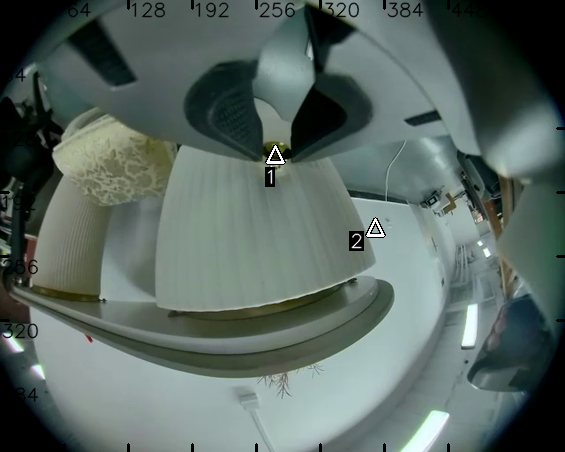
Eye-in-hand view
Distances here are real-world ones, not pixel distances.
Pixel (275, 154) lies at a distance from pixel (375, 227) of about 151 centimetres.
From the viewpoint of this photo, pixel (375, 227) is 122 centimetres away.
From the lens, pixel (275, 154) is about 10 centimetres away.
